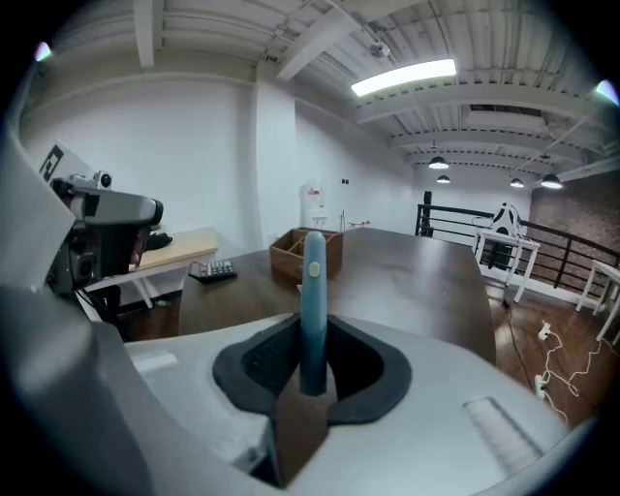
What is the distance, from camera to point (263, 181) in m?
1.437

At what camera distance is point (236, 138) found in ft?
4.289

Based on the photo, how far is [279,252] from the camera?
15.64 inches

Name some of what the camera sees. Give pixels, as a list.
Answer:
- blue utility knife (312, 292)

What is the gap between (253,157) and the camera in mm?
1370

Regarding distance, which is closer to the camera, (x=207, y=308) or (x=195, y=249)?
(x=207, y=308)

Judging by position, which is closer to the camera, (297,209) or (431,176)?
(297,209)

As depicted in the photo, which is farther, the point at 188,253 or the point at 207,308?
the point at 188,253

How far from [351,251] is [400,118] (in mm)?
3575

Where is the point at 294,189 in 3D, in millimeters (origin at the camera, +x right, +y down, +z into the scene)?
(-211, -663, 1694)

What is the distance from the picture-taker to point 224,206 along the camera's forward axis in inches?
56.41

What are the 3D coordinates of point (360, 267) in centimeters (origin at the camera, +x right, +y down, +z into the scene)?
(14.8, 7.2, 43.0)

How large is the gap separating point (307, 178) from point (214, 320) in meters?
2.091

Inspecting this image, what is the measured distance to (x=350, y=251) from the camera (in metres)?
0.574

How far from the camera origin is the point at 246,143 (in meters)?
1.400

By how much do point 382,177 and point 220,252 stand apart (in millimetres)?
3709

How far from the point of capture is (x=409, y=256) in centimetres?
50.6

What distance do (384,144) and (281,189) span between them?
10.575ft
